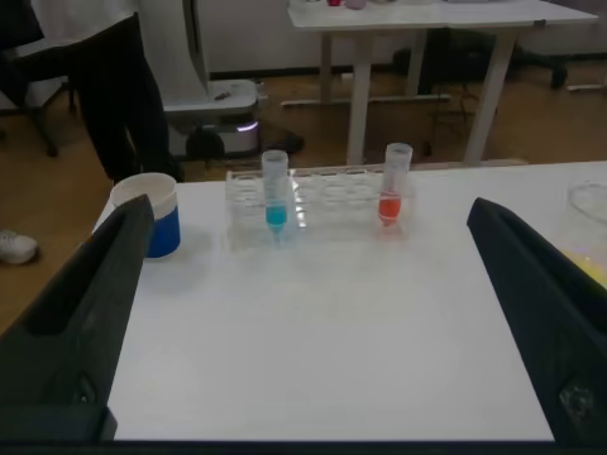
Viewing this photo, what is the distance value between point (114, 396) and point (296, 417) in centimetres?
16.8

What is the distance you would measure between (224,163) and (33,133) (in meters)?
1.350

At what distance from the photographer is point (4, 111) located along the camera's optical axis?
107.07 inches

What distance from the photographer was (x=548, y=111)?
2.719m

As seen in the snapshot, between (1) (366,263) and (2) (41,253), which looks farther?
(2) (41,253)

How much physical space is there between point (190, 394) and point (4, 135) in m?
2.809

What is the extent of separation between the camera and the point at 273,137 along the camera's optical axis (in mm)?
2414

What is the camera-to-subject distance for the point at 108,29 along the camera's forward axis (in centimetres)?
130.2

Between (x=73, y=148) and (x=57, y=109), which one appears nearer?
(x=73, y=148)

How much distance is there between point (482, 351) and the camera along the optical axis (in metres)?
0.411

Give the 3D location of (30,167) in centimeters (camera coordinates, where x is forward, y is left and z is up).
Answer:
(212.3, 148.4, 32.7)

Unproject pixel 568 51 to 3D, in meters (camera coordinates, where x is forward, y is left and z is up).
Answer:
(3.529, -2.216, 1.479)

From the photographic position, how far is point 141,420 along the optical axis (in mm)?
348

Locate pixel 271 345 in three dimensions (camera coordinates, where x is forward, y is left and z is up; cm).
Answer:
(41.2, 3.3, -12.0)

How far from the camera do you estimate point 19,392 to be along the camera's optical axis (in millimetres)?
70

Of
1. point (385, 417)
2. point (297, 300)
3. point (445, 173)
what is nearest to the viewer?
point (385, 417)

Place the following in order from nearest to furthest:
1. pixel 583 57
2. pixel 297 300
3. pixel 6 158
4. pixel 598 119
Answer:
pixel 297 300 < pixel 6 158 < pixel 598 119 < pixel 583 57

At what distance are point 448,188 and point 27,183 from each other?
2.109 metres

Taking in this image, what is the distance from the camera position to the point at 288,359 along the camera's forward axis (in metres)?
0.400

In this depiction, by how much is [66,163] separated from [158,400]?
2.191 m

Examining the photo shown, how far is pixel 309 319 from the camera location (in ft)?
1.443

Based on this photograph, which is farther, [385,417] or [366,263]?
[366,263]

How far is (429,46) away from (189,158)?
1.986 m
